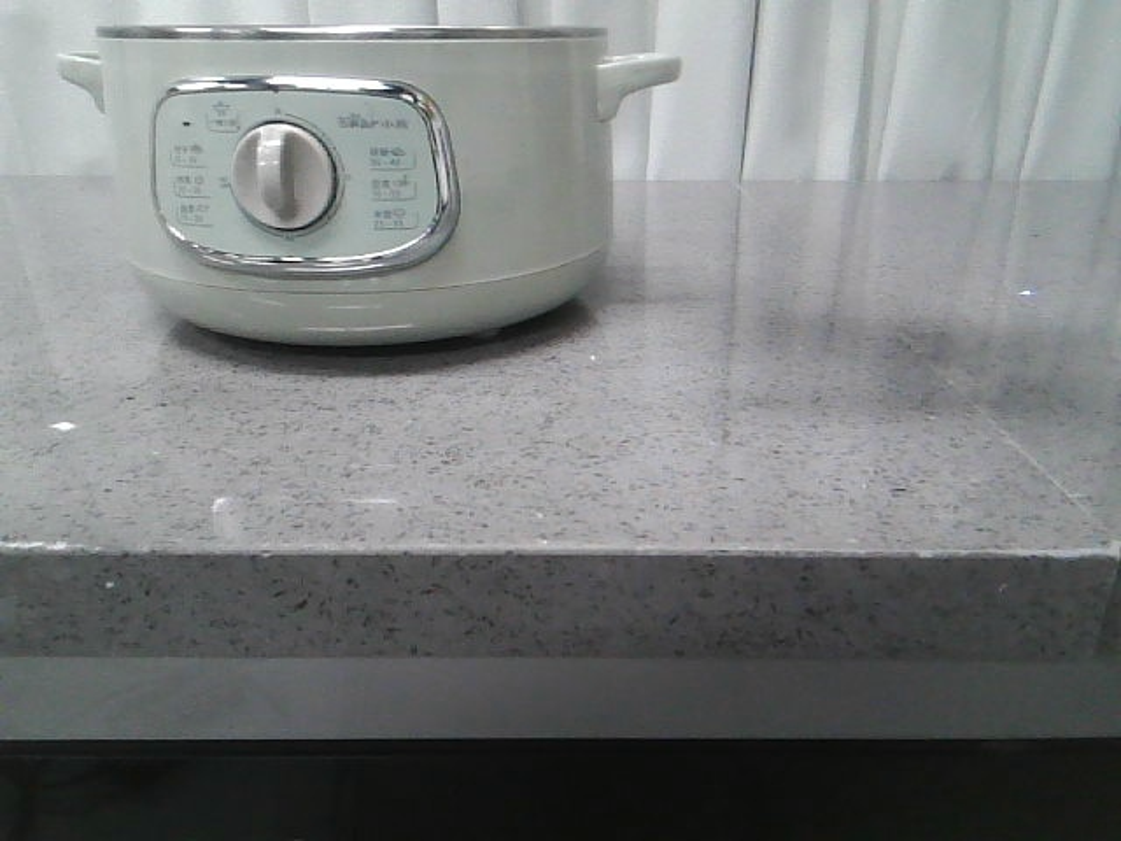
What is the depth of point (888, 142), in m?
0.827
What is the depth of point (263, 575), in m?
0.253
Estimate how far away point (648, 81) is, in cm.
39.9
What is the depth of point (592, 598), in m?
0.256
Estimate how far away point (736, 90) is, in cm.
79.8
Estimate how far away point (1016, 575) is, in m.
0.252
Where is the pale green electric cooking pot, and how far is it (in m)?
(328, 186), 0.325 m
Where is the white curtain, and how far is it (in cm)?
(761, 90), 80.2 cm
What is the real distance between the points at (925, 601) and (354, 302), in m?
0.237
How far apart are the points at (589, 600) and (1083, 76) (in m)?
0.803
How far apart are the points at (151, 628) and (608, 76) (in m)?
0.295
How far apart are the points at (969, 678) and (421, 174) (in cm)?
26.9
